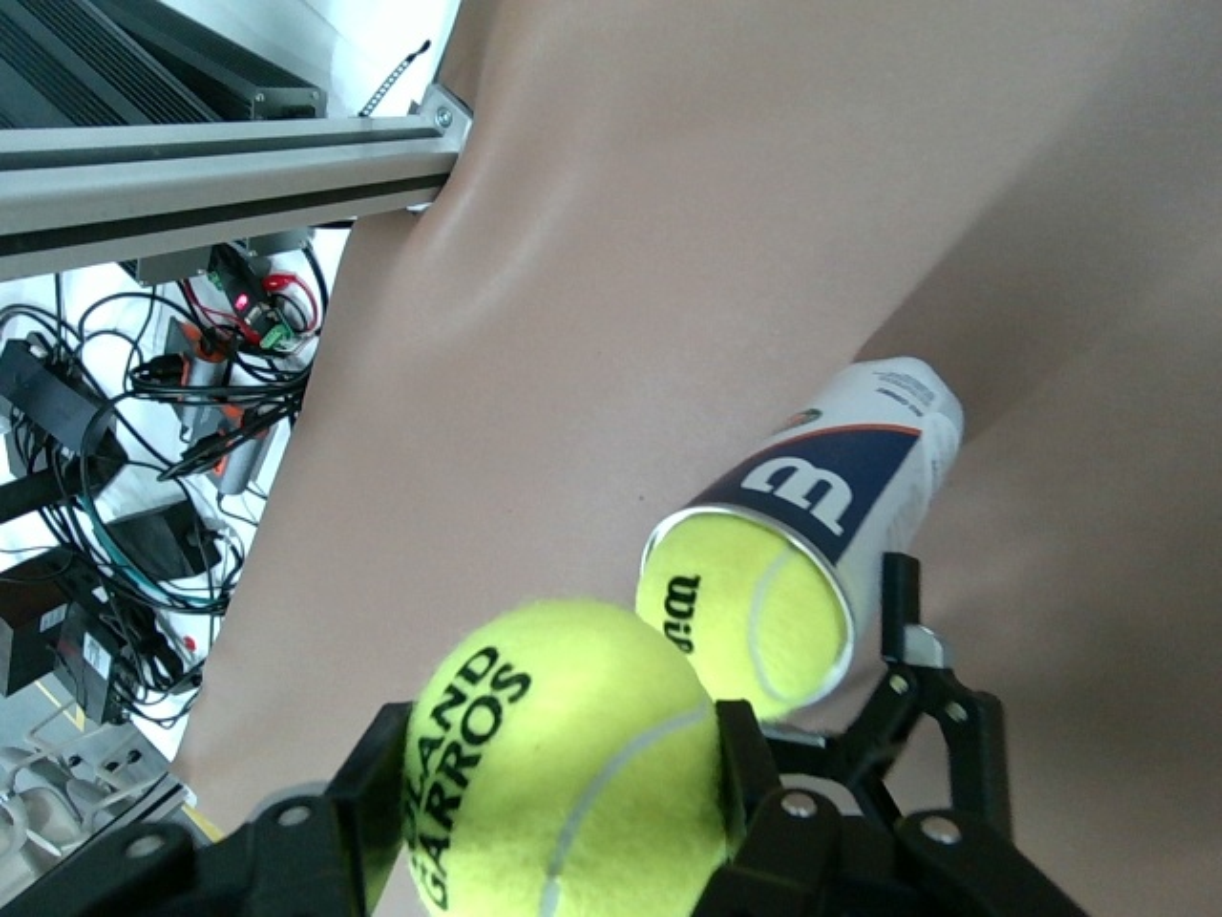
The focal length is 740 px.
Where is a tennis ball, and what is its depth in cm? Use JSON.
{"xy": [562, 778], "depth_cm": 11.9}
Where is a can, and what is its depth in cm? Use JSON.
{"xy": [846, 478], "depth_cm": 25.9}
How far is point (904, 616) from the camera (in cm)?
25.1
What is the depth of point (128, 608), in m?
0.940
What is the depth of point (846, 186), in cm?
36.5
